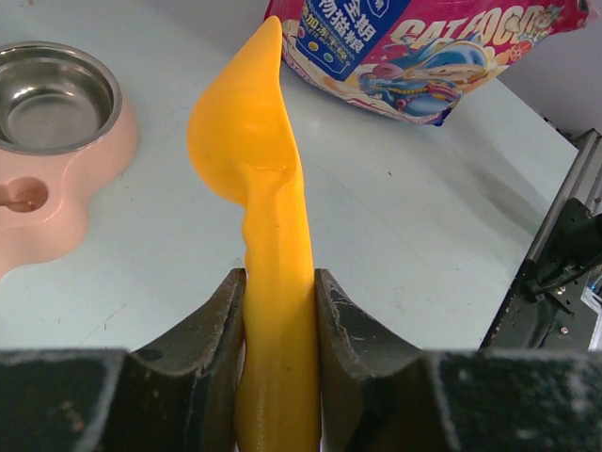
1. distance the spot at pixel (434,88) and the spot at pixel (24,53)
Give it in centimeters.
roughly 44.4 cm
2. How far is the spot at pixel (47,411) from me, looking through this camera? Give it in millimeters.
roughly 30 mm
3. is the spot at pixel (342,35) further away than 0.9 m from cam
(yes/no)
no
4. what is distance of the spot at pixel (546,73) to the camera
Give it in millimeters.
roughly 757 mm
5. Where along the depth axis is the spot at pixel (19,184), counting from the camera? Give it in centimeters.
roughly 33.3 cm
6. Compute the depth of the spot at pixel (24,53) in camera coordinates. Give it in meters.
roughly 0.385 m
